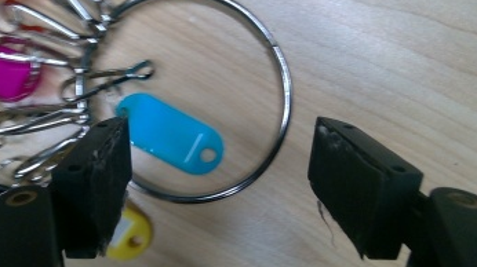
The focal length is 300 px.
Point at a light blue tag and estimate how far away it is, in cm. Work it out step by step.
Position in the image: (171, 132)
Edges: (118, 107), (220, 161)
Size in the image = √((220 − 118)² + (161 − 107)²) = 115 px
True size ≈ 4.8 cm
Distance from the camera = focal length × true size ÷ size in the image = 300 × 4.8 ÷ 115 = 12.5 cm
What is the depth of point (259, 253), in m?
0.137
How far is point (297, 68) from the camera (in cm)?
12.4
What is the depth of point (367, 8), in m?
0.121
